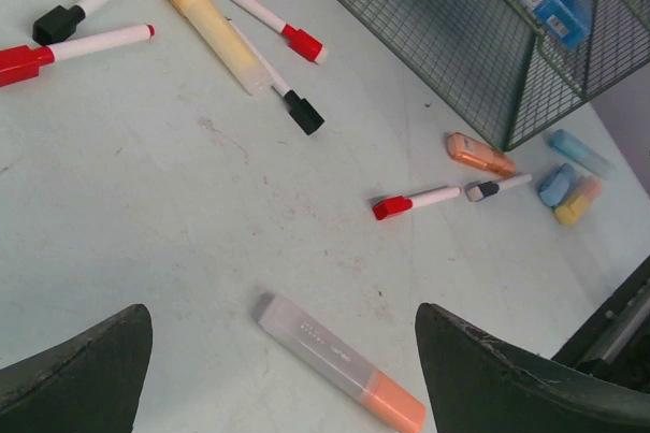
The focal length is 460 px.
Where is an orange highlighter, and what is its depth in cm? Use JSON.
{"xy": [285, 321], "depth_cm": 26.3}
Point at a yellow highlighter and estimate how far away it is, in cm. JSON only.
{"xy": [250, 65], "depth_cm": 32.2}
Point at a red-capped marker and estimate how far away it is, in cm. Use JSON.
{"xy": [13, 65], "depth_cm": 23.8}
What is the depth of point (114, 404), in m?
0.118
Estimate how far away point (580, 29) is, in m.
0.391
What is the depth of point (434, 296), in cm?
34.8
